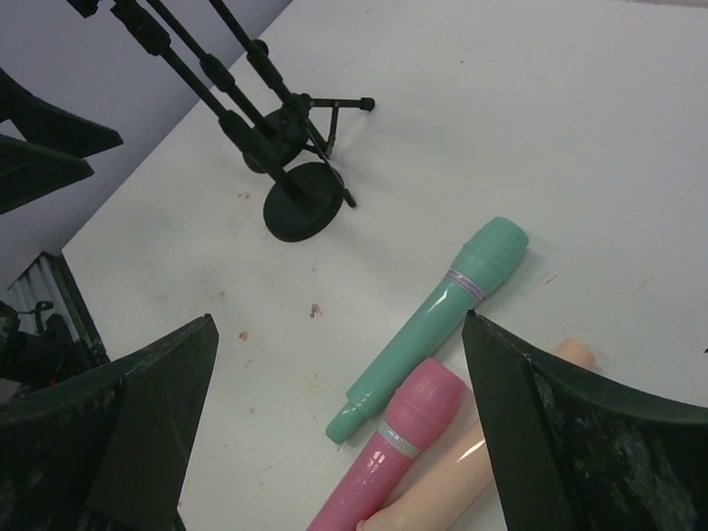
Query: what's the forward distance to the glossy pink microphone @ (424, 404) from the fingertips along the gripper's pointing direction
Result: about 48 mm
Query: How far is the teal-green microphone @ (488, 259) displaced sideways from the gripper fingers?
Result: right 113 mm
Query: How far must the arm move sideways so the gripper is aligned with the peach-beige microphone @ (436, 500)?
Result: right 60 mm
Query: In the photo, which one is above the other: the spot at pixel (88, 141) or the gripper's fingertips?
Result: the spot at pixel (88, 141)
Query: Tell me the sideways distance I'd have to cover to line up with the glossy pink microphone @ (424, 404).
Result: right 56 mm
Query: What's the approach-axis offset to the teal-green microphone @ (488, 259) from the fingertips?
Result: about 150 mm
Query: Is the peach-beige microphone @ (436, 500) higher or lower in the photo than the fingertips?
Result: lower
